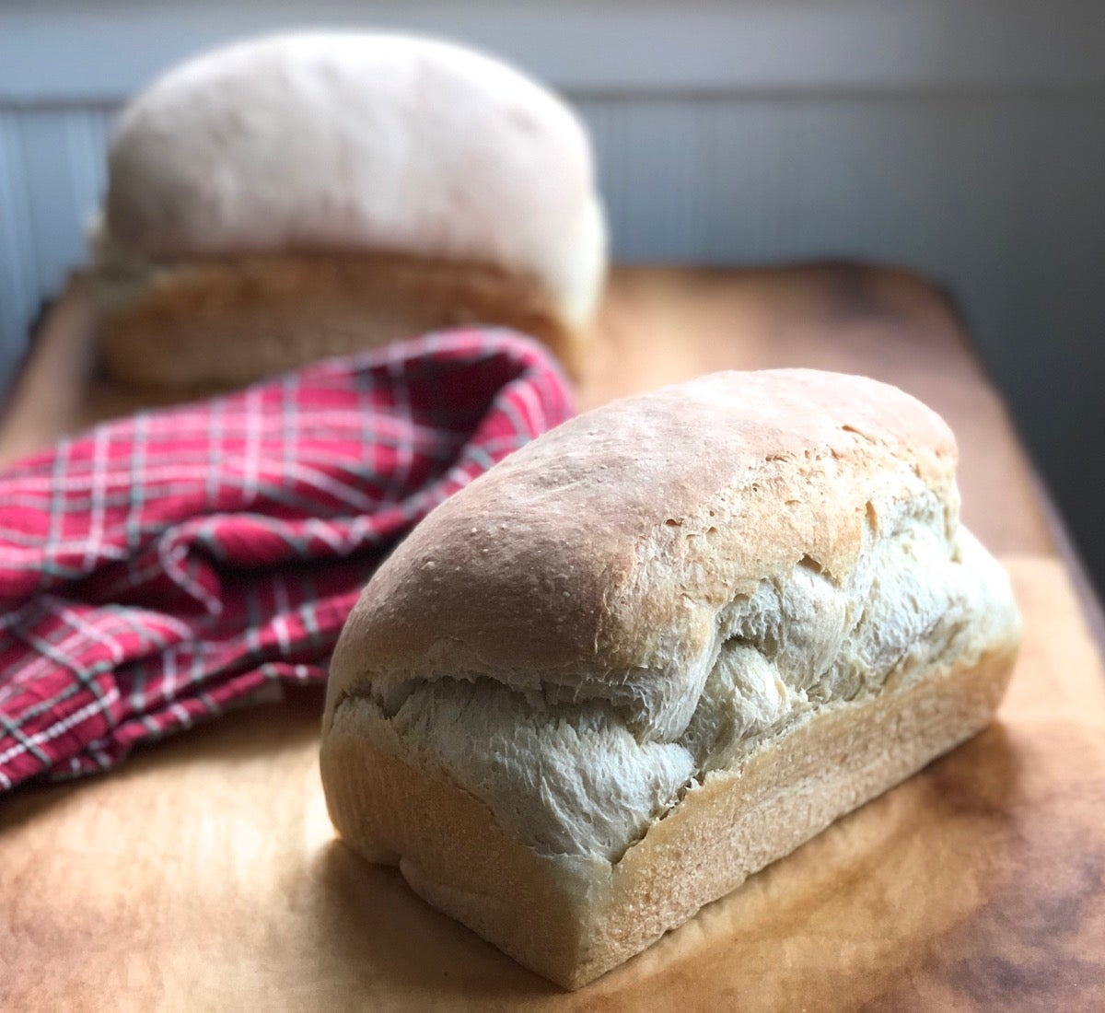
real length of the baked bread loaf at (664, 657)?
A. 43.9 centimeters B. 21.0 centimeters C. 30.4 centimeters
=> B.
